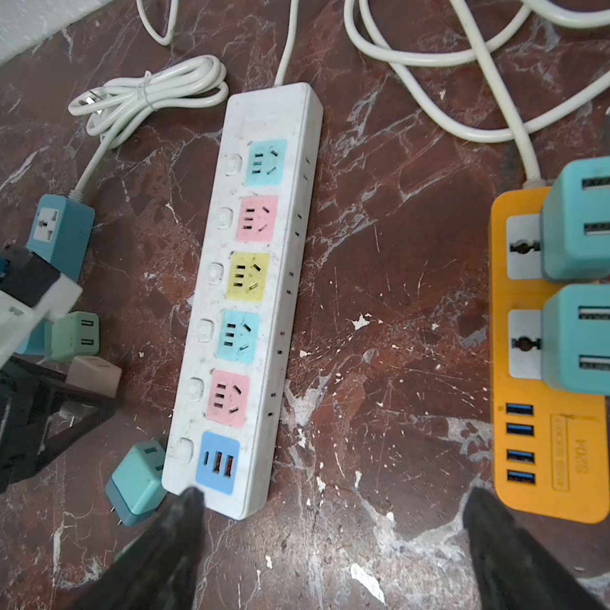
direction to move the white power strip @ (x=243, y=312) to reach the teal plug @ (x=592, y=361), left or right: right
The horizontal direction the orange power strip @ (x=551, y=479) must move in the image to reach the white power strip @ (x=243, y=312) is left.
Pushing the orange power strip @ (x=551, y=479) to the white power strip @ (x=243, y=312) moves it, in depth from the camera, farther
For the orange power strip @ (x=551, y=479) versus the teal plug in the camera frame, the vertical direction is down.
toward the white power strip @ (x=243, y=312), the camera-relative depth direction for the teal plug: farther
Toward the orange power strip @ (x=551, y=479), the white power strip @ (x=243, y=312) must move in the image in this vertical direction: down.
